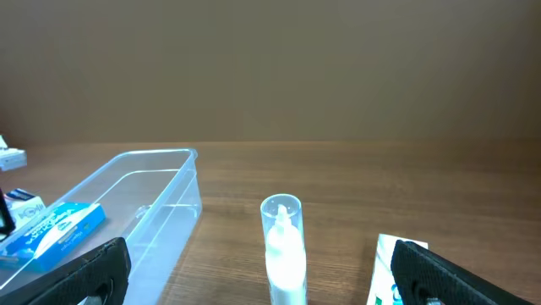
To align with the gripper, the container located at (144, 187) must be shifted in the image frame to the right.
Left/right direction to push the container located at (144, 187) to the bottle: right.
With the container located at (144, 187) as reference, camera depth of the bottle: closer.
